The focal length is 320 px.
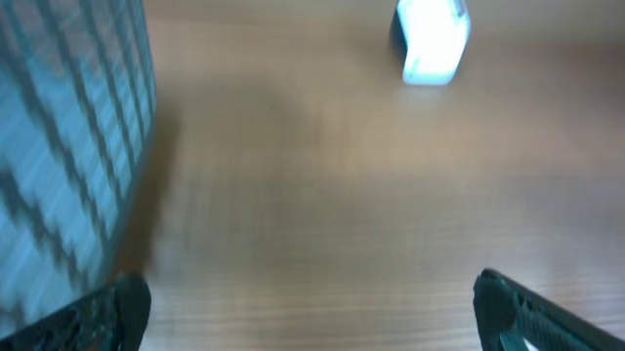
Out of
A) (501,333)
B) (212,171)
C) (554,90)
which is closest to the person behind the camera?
(501,333)

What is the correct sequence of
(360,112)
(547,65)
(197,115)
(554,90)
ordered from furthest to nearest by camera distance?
(547,65), (554,90), (360,112), (197,115)

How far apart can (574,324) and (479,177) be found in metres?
0.309

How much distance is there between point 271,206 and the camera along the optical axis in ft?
0.954

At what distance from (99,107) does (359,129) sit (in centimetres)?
25.6

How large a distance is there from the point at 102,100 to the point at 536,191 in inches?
16.07

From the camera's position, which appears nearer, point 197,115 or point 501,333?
point 501,333

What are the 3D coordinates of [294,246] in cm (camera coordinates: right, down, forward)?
(-1.7, 5.9, 26.9)

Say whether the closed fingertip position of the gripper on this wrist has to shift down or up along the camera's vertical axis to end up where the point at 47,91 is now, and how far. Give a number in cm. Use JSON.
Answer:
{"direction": "up", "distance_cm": 7.4}

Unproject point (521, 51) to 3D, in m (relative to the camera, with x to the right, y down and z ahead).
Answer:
(0.360, -0.217, 0.543)

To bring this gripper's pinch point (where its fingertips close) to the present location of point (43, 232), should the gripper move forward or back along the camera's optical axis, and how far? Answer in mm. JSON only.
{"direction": "forward", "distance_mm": 55}

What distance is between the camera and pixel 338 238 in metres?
0.279

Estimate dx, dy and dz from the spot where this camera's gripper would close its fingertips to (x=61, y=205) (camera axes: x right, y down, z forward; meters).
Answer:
(-0.131, -0.019, 0.068)

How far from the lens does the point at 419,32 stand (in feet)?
1.451

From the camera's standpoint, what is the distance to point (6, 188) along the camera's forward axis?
126 millimetres

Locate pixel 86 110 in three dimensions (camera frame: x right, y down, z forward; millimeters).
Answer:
(-132, -38, 182)

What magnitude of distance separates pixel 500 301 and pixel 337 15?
0.558 m

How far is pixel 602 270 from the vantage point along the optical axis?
0.290 meters

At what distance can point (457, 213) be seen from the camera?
0.311 m

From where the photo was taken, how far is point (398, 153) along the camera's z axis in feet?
1.160

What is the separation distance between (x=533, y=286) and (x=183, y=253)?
0.298 m

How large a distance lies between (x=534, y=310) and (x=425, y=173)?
28.0 centimetres

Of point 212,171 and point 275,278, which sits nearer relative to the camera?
point 275,278

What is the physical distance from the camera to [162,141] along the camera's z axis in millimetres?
322

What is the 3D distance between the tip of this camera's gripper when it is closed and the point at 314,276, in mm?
167

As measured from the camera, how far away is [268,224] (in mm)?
279

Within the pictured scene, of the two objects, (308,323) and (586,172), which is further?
(586,172)
